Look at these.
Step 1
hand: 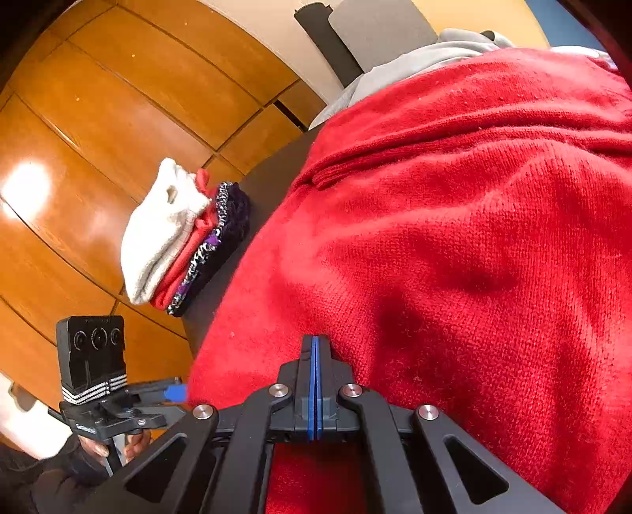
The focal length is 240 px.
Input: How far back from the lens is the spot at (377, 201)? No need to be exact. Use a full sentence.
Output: The spot at (377, 201) lies at roughly 151 millimeters from the camera.
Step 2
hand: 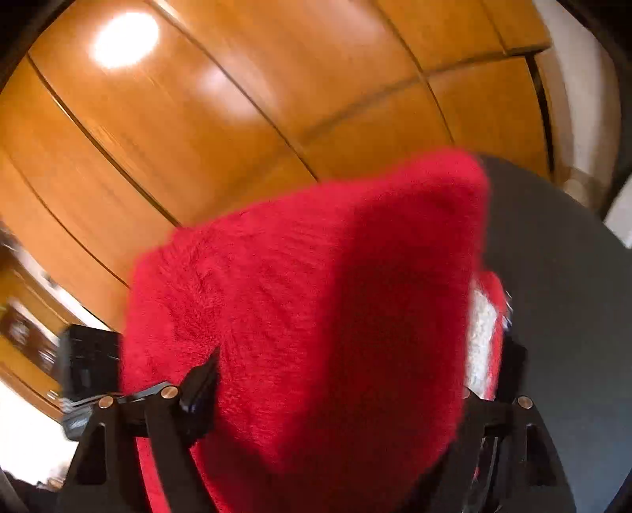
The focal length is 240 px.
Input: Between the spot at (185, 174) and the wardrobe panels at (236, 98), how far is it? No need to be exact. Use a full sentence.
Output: Measured in 3D, the distance from the wardrobe panels at (236, 98) to the spot at (185, 174) is 226 millimeters.
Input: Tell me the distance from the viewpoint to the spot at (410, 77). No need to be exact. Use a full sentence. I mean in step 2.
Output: The camera sees the spot at (410, 77) at a depth of 381 millimeters.
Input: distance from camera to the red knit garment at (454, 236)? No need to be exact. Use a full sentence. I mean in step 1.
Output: The distance between the camera and the red knit garment at (454, 236) comes out to 95 millimeters.
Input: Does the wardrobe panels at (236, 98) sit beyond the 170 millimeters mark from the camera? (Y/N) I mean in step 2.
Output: Y.
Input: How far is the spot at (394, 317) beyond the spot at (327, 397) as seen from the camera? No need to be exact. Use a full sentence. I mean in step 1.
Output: Seen from the camera, the spot at (394, 317) lies further off than the spot at (327, 397) by about 27 millimeters.
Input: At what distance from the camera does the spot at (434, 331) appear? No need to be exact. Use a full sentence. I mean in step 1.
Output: Seen from the camera, the spot at (434, 331) lies at a depth of 91 millimeters.
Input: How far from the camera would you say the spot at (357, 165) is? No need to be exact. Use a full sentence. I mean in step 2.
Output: The z-distance from the camera to the spot at (357, 165) is 532 millimeters.
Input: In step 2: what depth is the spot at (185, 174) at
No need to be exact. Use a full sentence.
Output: Measured from the camera, the spot at (185, 174) is 503 millimeters away.
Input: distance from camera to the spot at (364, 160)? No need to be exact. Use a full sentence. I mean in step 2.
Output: Looking through the camera, the spot at (364, 160) is about 523 millimeters away.
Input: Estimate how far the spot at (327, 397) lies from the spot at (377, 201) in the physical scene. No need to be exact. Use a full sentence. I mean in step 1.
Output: Taking depth into account, the spot at (377, 201) and the spot at (327, 397) are 122 millimeters apart.
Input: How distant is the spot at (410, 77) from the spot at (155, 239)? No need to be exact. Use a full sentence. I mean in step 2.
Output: Going straight from the spot at (155, 239) to the spot at (410, 77) covers 797 millimeters.
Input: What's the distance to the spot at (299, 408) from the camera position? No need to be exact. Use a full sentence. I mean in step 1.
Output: The range from the camera to the spot at (299, 408) is 77 millimeters.
